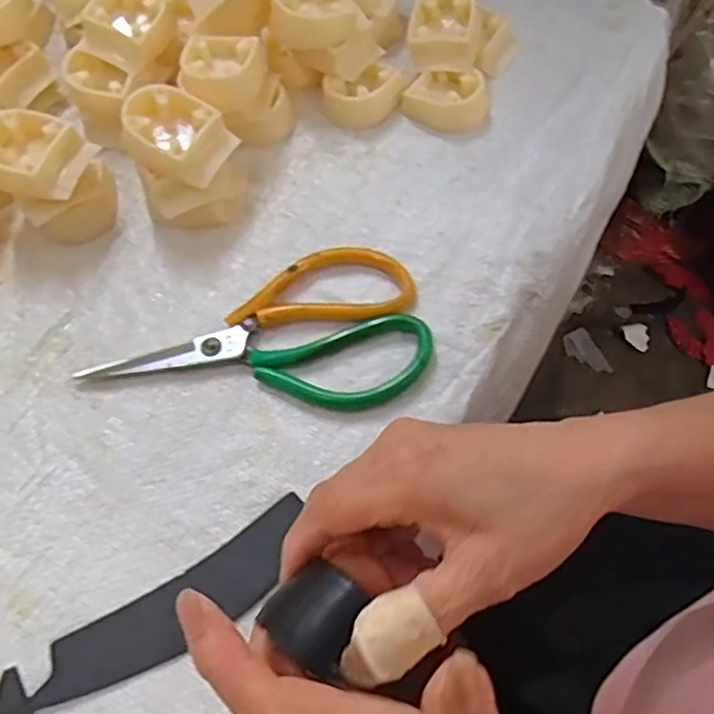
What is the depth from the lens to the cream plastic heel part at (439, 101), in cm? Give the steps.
Opposite edges: (401, 101), (489, 100)
Actual size across the view ≈ 6.1 cm
Size in pixels = √((489 − 401)² + (101 − 100)²) = 88 px
Focal length ≈ 680 px
Distance from the camera = focal length × actual size / size in pixels = 680 × 6.1 / 88 = 47.1 cm
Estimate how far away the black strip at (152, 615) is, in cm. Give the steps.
Opposite edges: (30, 703), (281, 544)
Actual size across the view ≈ 14.3 cm
Size in pixels = √((281 − 30)² + (703 − 544)²) = 297 px
Distance from the camera = focal length × actual size / size in pixels = 680 × 14.3 / 297 = 32.7 cm
